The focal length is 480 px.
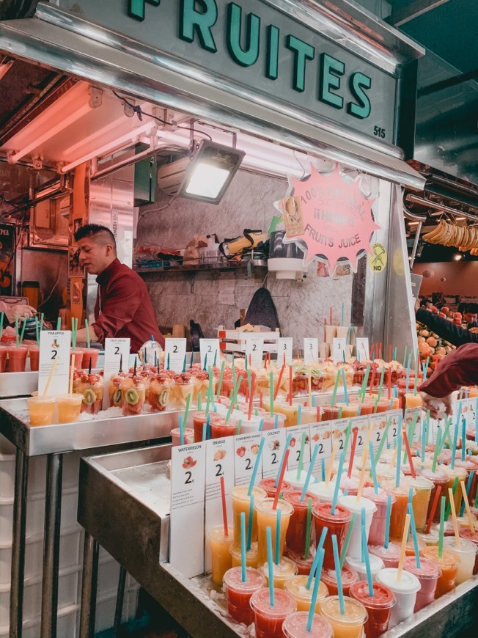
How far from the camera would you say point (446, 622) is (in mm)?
1317

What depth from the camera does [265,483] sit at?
5.32 ft

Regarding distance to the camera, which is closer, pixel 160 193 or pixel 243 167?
pixel 243 167

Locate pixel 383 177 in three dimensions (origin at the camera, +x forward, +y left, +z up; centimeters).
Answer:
(353, -105, 103)

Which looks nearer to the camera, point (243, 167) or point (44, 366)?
point (44, 366)

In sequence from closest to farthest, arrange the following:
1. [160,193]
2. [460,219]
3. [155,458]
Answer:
[155,458] → [460,219] → [160,193]

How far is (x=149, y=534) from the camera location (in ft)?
4.82

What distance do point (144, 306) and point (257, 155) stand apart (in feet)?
5.35

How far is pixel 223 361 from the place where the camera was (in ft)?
9.65

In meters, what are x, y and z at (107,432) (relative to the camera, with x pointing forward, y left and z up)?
(2.23, 0.61, -0.52)

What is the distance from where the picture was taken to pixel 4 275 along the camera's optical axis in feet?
26.3

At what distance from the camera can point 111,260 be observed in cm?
416

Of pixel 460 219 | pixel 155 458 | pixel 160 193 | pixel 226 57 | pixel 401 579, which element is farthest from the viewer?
pixel 160 193

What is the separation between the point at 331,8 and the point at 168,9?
4.06ft

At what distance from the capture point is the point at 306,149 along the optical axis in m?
2.95

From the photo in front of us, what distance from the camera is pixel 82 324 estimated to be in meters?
5.52

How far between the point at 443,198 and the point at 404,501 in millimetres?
3866

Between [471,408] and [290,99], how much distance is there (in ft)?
7.20

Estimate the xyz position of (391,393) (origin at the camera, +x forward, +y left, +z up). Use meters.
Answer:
(3.08, -0.98, -0.48)

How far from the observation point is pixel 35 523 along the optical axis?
2.23 metres

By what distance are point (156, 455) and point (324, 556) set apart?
0.96 meters

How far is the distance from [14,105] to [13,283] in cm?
426

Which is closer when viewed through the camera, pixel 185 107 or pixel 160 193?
pixel 185 107
